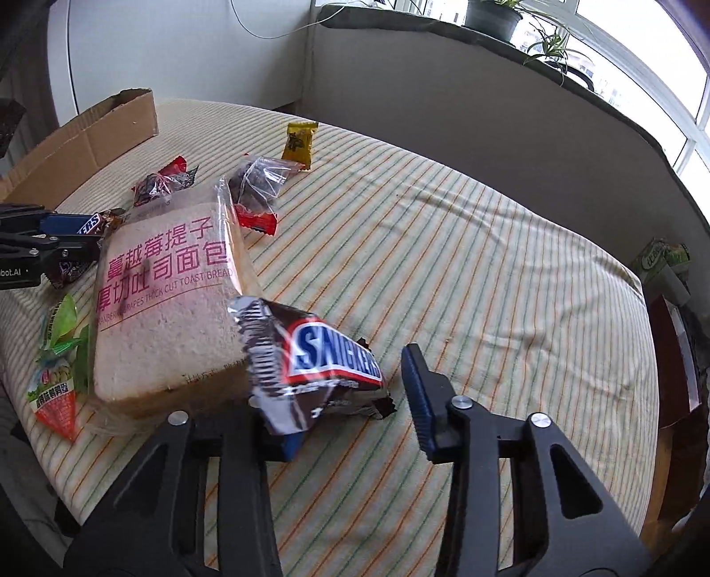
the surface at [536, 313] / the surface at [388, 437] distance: 13.0 centimeters
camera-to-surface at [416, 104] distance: 55.0 centimeters
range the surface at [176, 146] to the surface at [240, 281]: 24.3 centimeters
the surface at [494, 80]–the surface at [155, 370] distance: 68.5 centimeters
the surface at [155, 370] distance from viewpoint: 7.4 centimeters
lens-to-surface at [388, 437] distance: 10.4 centimeters
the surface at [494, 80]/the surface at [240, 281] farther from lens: the surface at [494, 80]
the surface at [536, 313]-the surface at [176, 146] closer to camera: the surface at [536, 313]
